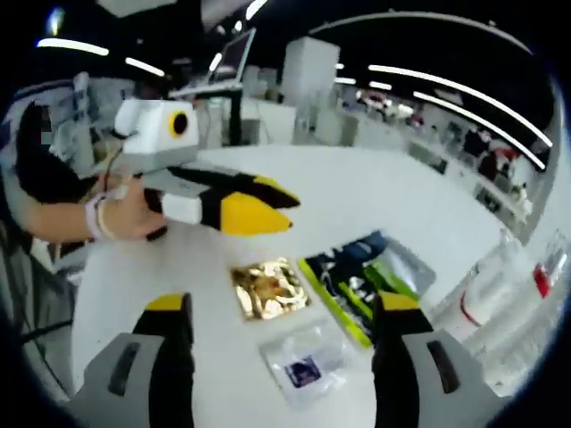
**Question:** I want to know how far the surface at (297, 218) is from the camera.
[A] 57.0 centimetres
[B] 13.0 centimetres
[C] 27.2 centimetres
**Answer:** [C]

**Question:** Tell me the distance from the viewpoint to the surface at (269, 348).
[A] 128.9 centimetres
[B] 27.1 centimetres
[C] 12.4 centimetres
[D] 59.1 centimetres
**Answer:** [C]

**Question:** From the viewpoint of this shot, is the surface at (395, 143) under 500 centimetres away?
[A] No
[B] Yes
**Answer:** [B]

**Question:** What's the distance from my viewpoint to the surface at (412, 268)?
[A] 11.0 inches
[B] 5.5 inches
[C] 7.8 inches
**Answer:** [C]

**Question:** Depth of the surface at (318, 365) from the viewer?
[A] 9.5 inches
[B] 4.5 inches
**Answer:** [B]

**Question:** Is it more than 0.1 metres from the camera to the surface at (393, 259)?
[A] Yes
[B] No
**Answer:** [A]

